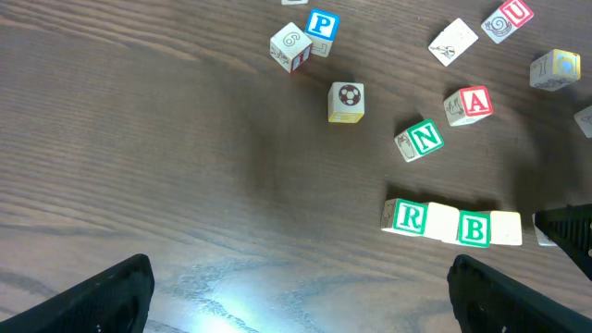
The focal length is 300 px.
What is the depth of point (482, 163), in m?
0.32
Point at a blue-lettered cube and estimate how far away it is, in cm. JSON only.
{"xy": [324, 21], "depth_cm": 29.6}
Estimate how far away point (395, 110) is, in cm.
31.8
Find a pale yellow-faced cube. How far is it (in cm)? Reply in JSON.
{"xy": [346, 92], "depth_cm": 28.4}
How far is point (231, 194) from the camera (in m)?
0.29
